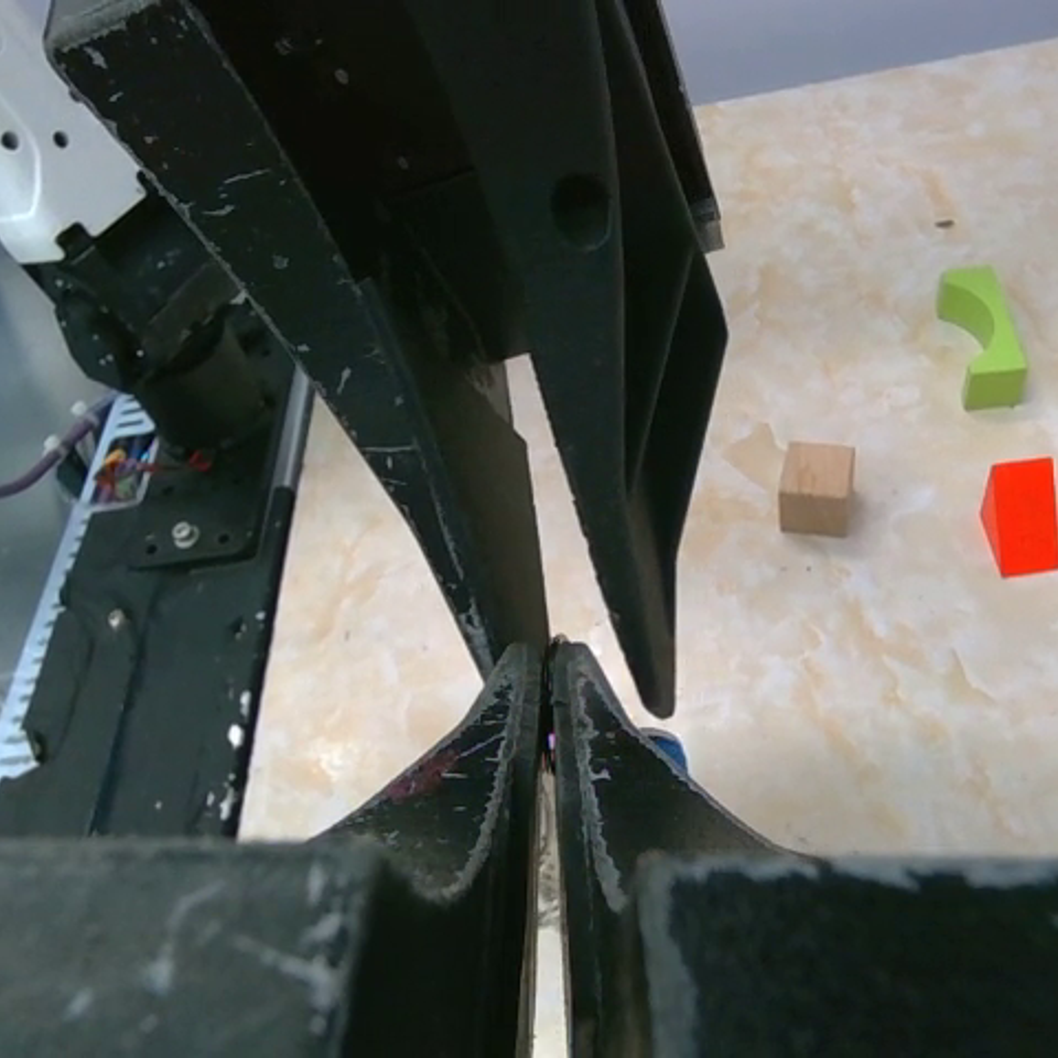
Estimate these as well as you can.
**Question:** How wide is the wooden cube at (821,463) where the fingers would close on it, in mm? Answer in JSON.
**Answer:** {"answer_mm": 30}

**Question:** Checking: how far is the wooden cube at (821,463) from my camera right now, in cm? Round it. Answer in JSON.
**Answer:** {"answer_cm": 42}

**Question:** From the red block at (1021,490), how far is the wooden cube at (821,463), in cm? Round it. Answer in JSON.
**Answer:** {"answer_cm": 8}

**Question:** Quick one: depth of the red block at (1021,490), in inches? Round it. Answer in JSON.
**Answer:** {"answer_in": 16}

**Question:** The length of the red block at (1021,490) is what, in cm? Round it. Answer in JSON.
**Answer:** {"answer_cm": 5}

